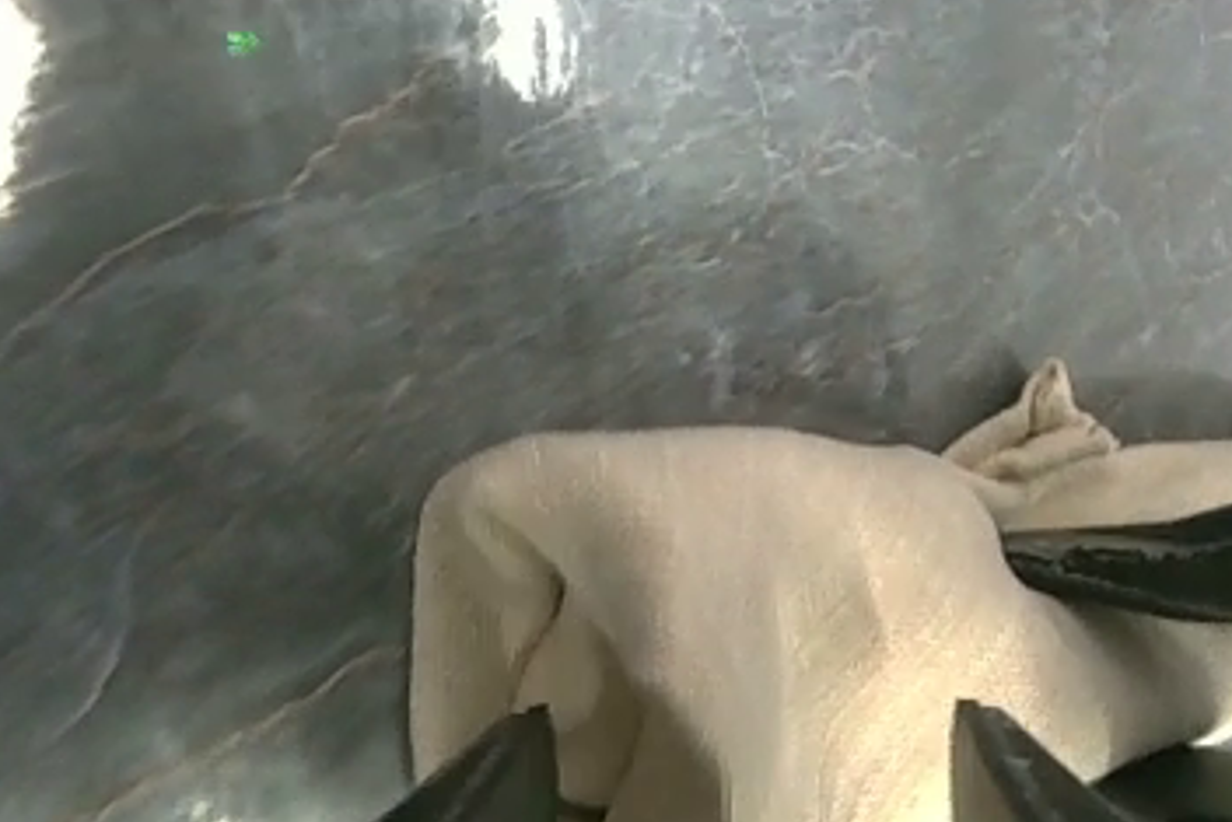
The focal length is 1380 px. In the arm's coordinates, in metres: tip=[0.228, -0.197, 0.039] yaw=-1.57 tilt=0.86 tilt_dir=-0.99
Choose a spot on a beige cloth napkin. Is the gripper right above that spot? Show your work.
Beige cloth napkin: at (750, 617)
Spot straight below the gripper: (742, 736)
Offset right in the picture ~ 0.007 m
Offset up in the picture ~ 0.010 m
Picture right, in the arm's axes = (cos(yaw), sin(yaw)) = (cos(-1.57), sin(-1.57)) = (0.001, -1.000)
Picture up, in the arm's axes = (-sin(yaw), cos(yaw)) = (1.000, 0.001)
Move = offset right * picture right + offset up * picture up = 0.007 * (0.001, -1.000) + 0.010 * (1.000, 0.001) = (0.010, -0.007) m
New position = tip + move = (0.228, -0.197) + (0.010, -0.007) = (0.238, -0.204) m
Length of the move = sqrt(0.010**2 + (-0.007)**2) = 0.012 m
Lined up (within 0.02 m)? 0.012 < 0.02, so yes
